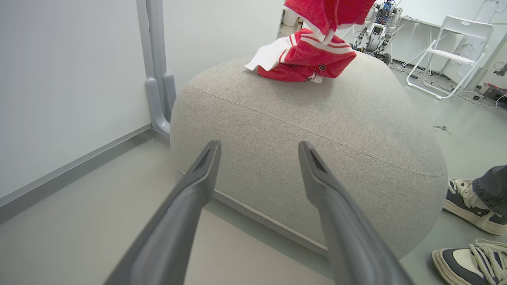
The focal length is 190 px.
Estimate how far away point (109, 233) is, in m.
0.426
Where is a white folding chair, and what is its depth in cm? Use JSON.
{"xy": [449, 55], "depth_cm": 184.9}
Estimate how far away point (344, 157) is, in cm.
30.0
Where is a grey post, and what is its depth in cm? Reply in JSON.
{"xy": [156, 71], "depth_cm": 60.6}
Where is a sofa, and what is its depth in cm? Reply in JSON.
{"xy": [317, 126], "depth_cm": 32.0}
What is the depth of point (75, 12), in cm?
36.9
